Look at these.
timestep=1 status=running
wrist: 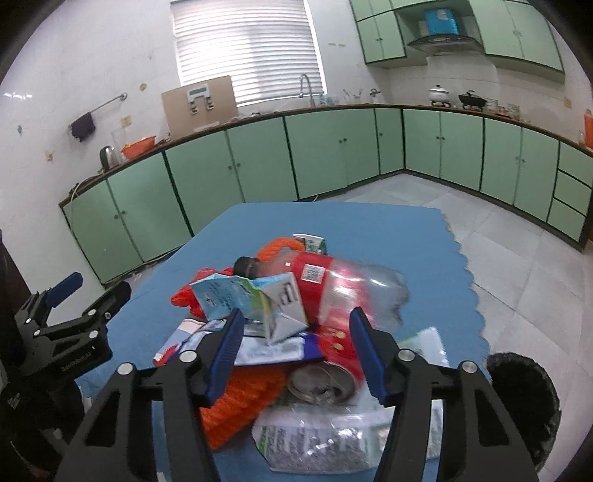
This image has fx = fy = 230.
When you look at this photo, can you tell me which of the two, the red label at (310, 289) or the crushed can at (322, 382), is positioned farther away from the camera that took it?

It would be the red label.

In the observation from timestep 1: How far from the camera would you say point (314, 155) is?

The depth is 1684 mm.

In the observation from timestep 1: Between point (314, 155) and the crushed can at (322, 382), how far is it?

I get 1768 mm.

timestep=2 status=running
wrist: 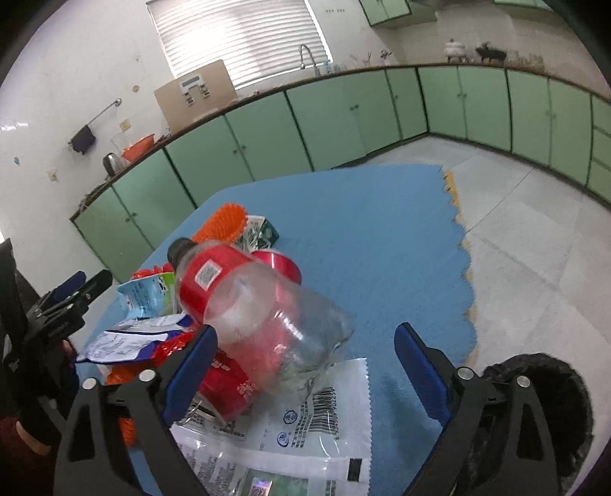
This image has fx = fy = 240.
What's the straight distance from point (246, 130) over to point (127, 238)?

Straight line: 1118 mm.

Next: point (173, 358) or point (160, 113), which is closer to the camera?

point (173, 358)

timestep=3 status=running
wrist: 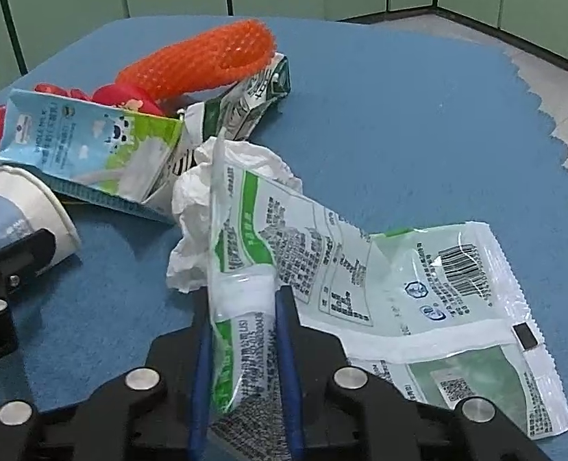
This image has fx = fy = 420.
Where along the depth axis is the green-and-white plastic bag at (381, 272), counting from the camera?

I'd say 182 mm.

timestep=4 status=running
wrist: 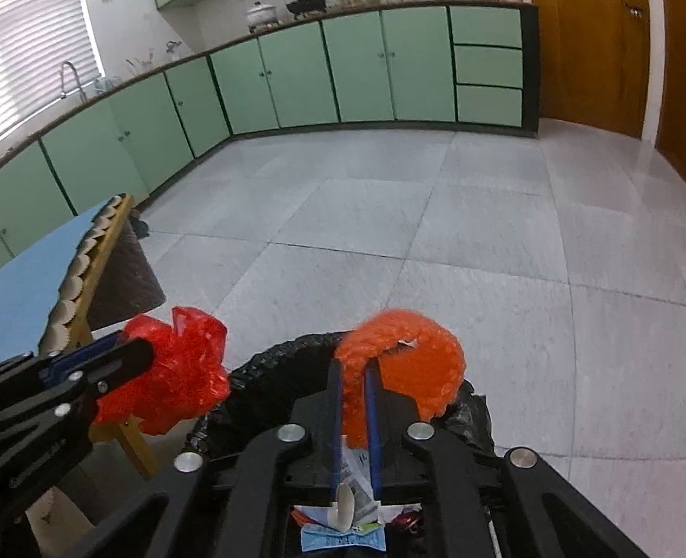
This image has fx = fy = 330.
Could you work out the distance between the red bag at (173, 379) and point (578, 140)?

About 2169 mm, straight-line.

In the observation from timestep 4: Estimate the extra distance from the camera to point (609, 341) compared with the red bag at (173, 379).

It's 471 mm farther away.

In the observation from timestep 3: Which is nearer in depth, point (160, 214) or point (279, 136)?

Closer: point (160, 214)

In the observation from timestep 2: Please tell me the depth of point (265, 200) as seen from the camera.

That's 414 mm.

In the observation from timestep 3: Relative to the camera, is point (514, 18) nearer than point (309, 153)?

No.

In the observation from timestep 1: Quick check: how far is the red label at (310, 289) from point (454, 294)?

Roughly 197 mm in a straight line.

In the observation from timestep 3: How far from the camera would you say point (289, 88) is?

That's 328 mm.

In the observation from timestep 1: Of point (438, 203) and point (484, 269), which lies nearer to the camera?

I'd say point (484, 269).

